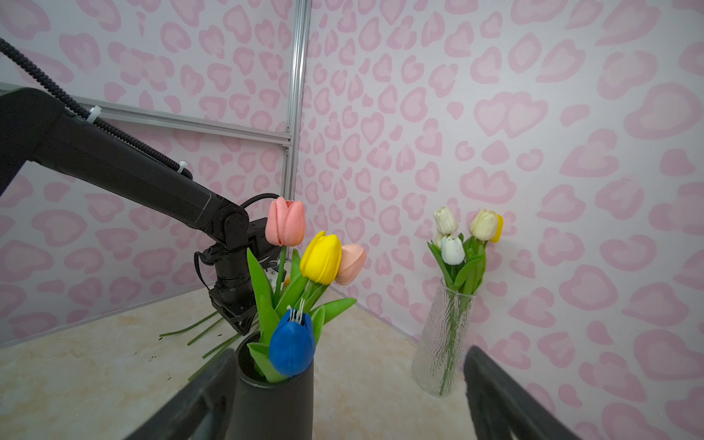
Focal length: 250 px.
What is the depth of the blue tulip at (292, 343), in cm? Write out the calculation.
Physical size ≈ 3.1 cm
Opposite edges: (271, 337), (315, 350)
Size in the image = √((315 - 271)² + (350 - 337)²) = 46 px
Depth = focal length · physical size / size in the image = 250 · 3.1 / 46 = 16.8 cm
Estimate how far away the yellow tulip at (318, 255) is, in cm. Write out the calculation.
Physical size ≈ 3.3 cm
Opposite edges: (305, 251), (339, 263)
Size in the image = √((339 - 305)² + (263 - 251)²) = 36 px
Depth = focal length · physical size / size in the image = 250 · 3.3 / 36 = 22.9 cm
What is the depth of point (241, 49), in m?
0.654
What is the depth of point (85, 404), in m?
0.357
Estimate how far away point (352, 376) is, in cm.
47.4
